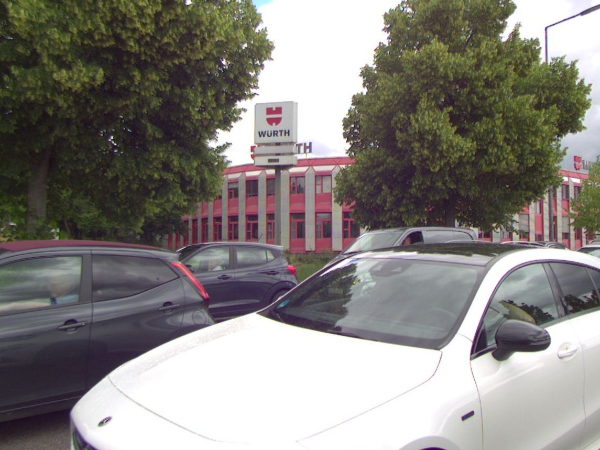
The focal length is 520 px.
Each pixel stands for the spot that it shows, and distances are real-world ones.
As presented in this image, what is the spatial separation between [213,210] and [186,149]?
3393 cm

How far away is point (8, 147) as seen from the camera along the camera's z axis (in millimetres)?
11642

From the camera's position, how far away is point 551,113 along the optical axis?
17.8 metres

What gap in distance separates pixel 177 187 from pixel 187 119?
5.18 ft

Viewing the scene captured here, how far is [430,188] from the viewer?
17798 millimetres

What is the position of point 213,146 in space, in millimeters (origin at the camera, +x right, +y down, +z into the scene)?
(-2098, -1818, 12610)

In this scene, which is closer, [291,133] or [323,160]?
[291,133]

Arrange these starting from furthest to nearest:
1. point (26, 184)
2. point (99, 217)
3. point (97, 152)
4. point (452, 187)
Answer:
1. point (452, 187)
2. point (99, 217)
3. point (26, 184)
4. point (97, 152)

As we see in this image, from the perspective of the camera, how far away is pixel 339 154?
4035cm

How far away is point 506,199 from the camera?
64.3 feet

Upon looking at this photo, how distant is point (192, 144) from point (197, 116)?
1.70m

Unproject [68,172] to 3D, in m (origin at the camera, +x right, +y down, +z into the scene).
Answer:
(-5.51, -1.21, 12.37)

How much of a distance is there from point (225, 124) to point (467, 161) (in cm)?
867

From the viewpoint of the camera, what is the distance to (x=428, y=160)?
16.4 m

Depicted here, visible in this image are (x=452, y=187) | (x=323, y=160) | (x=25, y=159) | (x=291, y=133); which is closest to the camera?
(x=25, y=159)

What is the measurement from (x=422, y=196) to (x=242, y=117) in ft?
30.4

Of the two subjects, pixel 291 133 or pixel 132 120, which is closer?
pixel 132 120

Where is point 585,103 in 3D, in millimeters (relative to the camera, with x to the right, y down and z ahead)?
(10043, -4101, 18381)

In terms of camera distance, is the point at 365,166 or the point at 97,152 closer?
the point at 97,152

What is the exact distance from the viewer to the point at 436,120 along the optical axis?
16.1 meters

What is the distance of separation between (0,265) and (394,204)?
15.9 meters

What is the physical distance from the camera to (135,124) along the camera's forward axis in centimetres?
1134

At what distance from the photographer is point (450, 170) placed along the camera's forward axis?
57.6 ft
